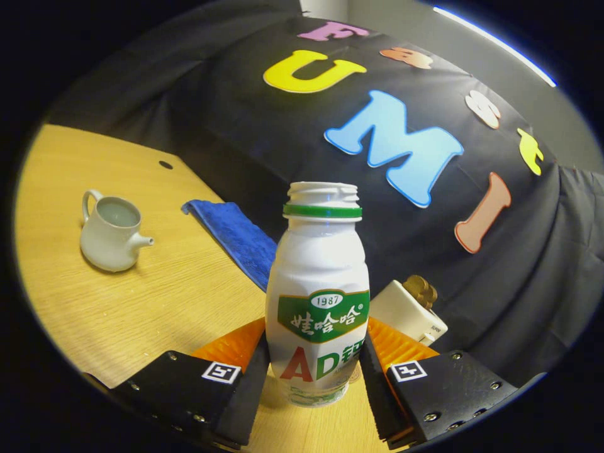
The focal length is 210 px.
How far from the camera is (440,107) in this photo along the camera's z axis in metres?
0.436

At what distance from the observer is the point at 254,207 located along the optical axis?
0.562 m

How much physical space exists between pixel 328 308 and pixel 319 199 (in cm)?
5.2

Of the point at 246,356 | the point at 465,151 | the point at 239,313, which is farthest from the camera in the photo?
the point at 465,151

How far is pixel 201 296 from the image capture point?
241 millimetres

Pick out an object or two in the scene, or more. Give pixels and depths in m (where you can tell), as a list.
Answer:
- white toaster (406, 309): 0.312 m
- small water bottle (317, 302)

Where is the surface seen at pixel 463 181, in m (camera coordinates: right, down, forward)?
(0.475, -0.157, 0.445)

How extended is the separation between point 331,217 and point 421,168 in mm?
524

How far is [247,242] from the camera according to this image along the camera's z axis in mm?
444

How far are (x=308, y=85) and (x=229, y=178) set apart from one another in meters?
0.420

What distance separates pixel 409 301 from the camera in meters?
0.322

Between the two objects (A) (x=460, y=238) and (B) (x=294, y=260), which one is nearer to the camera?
(B) (x=294, y=260)

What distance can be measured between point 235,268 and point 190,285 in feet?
0.403

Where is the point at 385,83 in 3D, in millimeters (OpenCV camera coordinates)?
(260, -532, 457)

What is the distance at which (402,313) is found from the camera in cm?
31.5

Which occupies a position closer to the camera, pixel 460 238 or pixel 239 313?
pixel 239 313

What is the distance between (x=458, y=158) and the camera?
441 mm

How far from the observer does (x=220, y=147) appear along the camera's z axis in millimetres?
565
